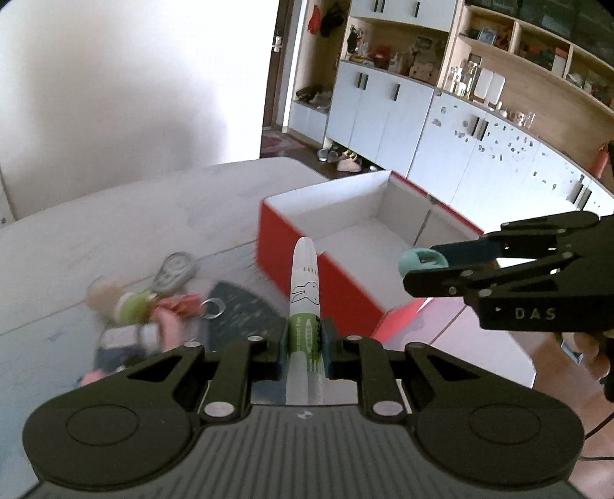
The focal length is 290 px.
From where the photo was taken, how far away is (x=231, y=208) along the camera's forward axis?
1.624 ft

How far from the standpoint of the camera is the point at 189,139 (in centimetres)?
102.9

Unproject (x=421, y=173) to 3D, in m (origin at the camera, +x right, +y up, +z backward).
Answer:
(0.872, 0.654, -2.041)

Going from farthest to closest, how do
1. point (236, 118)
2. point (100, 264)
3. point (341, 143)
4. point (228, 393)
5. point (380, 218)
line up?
point (341, 143)
point (236, 118)
point (380, 218)
point (100, 264)
point (228, 393)

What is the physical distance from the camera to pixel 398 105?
202.4 centimetres

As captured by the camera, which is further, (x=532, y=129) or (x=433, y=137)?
(x=433, y=137)

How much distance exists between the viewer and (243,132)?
3.766 ft

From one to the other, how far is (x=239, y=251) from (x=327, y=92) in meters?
2.914

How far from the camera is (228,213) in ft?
1.586

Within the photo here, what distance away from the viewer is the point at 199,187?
1.751 ft

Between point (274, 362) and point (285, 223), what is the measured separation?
246 millimetres

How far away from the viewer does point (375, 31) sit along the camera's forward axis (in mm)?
2041

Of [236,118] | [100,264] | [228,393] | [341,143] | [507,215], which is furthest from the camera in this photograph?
[341,143]

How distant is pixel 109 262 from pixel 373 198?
46.9 cm

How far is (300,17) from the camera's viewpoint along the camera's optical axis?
2155 millimetres

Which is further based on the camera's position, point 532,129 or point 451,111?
point 451,111

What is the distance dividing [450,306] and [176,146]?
113.7 centimetres

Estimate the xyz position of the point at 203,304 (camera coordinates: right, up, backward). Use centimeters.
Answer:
(-13.5, -6.1, -32.9)

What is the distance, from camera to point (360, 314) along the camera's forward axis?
0.271 m

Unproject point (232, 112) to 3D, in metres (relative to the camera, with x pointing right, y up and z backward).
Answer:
(-0.341, 0.615, -1.055)

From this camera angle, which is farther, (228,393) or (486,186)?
(486,186)

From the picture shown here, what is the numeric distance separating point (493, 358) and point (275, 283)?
360mm

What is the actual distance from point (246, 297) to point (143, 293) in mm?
133
